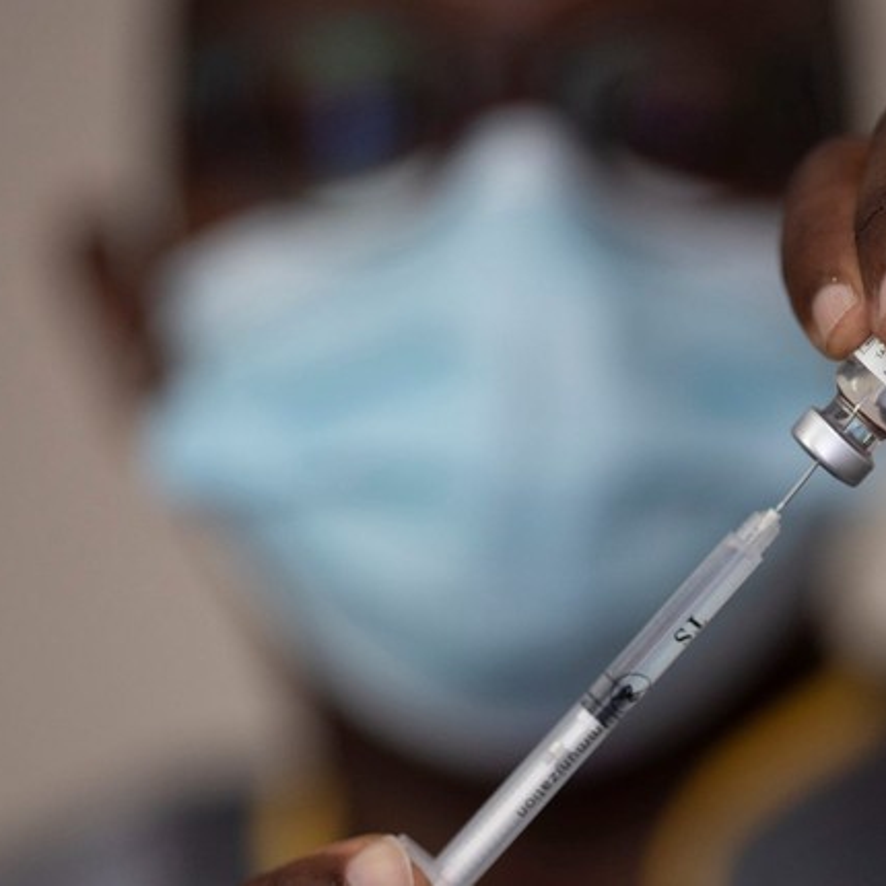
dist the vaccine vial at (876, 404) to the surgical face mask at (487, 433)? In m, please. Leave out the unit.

0.247

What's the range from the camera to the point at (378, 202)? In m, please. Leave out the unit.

0.699

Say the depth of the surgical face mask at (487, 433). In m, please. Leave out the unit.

0.658

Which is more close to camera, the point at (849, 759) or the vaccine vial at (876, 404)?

vaccine vial at (876, 404)

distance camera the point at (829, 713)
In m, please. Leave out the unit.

0.792

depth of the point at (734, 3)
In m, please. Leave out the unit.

0.732

